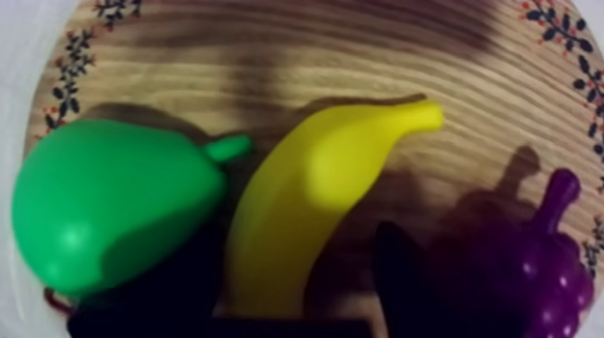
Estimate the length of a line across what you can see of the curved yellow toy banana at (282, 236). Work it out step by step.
True span: about 8.6 cm
Edge pixels: (229, 307), (380, 105)
Span in the image = sqrt((380 - 229)^2 + (307 - 105)^2) = 252 px
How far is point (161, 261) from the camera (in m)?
0.10
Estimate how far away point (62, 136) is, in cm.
9.1
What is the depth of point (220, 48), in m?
0.12
